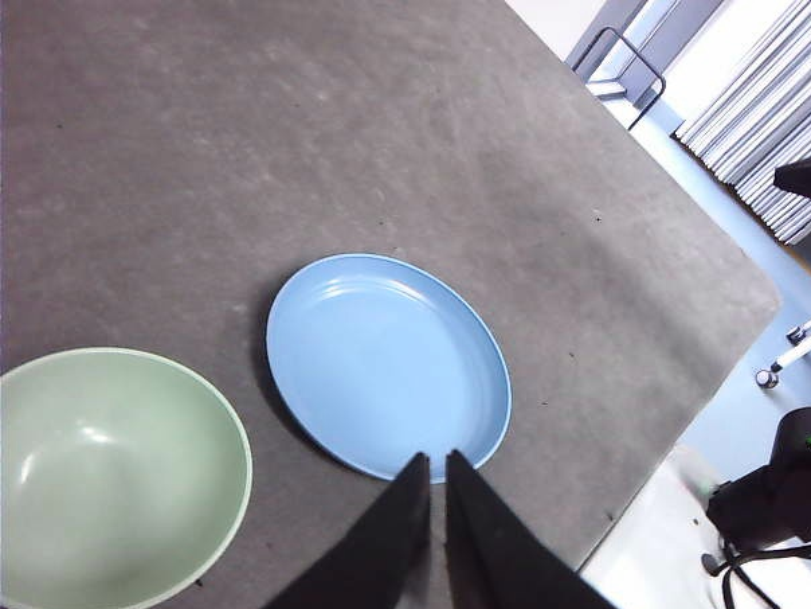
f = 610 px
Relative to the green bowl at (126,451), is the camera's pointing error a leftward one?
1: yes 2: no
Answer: 2
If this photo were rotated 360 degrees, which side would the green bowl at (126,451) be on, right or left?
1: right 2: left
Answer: 2
